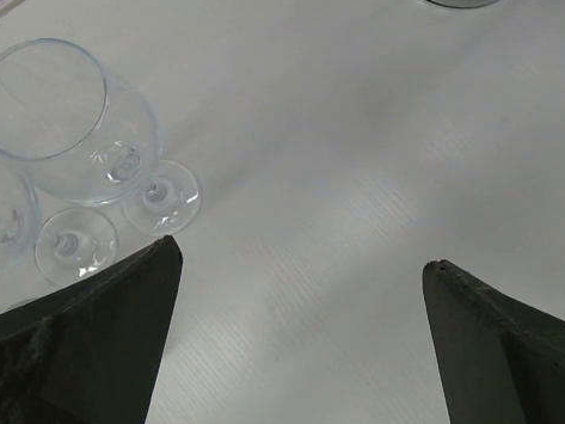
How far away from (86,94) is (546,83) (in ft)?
1.318

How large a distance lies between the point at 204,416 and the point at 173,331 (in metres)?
0.072

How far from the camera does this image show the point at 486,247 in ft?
1.297

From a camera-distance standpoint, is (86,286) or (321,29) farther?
(321,29)

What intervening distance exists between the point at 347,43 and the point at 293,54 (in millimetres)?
52

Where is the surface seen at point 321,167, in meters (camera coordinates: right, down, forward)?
(0.036, -0.039, 0.417)

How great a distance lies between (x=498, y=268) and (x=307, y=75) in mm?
244

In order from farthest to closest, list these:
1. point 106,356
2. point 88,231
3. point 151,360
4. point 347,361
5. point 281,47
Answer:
point 281,47
point 88,231
point 347,361
point 151,360
point 106,356

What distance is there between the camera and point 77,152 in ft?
0.743

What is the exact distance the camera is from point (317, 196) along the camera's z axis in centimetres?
41.1

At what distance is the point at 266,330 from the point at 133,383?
0.917 feet

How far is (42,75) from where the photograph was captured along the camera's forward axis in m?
0.233

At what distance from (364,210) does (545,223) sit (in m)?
0.161

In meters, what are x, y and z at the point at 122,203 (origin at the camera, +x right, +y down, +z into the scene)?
(-0.138, -0.007, 0.415)

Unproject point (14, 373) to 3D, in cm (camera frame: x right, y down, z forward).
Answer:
(-4.2, 2.5, 7.6)

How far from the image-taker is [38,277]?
40.6 cm

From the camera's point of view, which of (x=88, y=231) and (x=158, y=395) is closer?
(x=158, y=395)

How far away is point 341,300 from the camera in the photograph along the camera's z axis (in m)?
0.391

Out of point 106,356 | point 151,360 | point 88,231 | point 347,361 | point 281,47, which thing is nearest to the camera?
point 106,356

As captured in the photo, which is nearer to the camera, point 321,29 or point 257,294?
point 257,294

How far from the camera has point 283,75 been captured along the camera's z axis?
0.437 meters

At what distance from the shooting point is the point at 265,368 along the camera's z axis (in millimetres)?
383

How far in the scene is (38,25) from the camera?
1.503 ft
